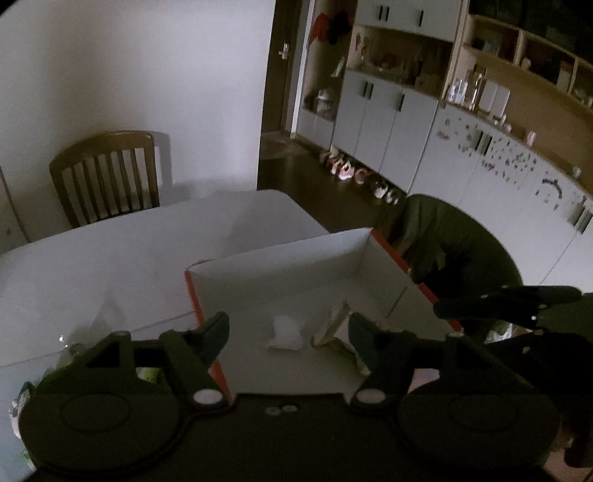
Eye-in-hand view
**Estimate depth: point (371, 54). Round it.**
The camera is separated from point (371, 54) by 199 cm.

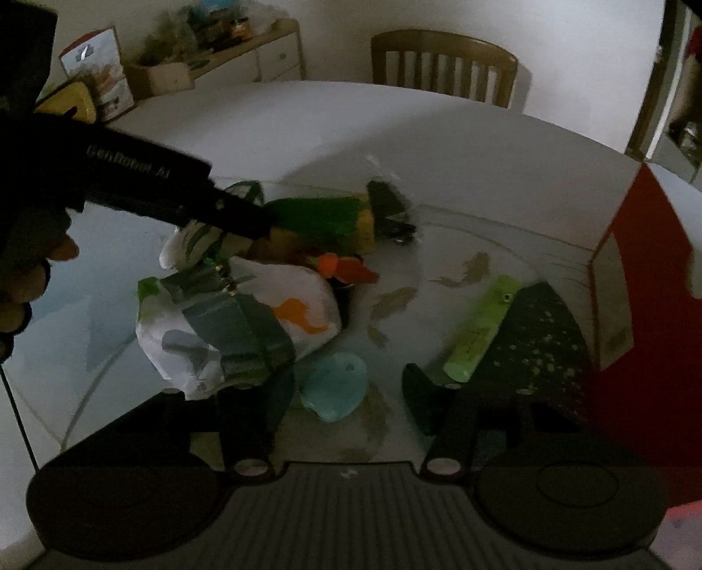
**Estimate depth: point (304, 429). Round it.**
The camera is separated from point (304, 429) by 17 cm.

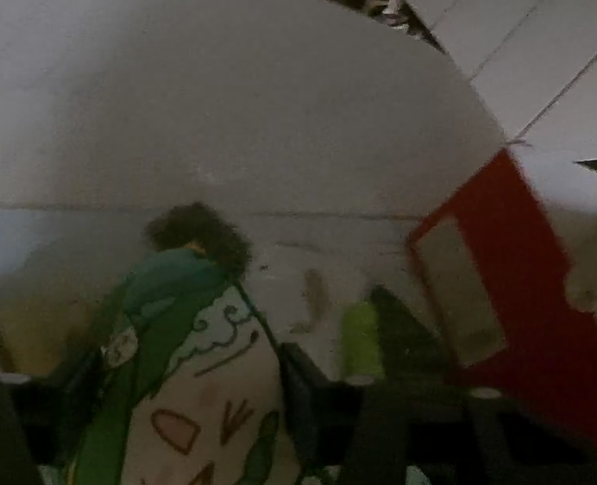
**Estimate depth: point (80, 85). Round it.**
The camera is separated from point (80, 85) by 33 cm.

